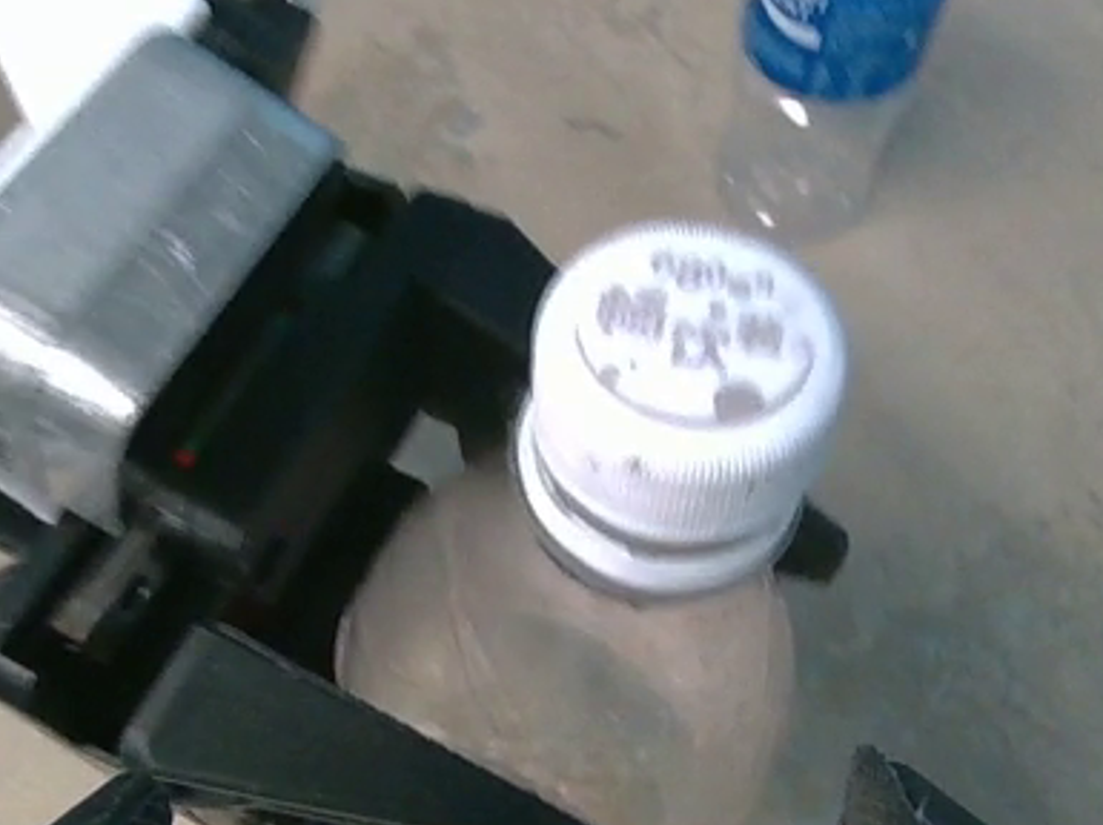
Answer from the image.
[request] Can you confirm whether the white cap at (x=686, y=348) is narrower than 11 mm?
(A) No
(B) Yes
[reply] A
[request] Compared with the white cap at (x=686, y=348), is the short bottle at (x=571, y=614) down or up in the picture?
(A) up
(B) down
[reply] B
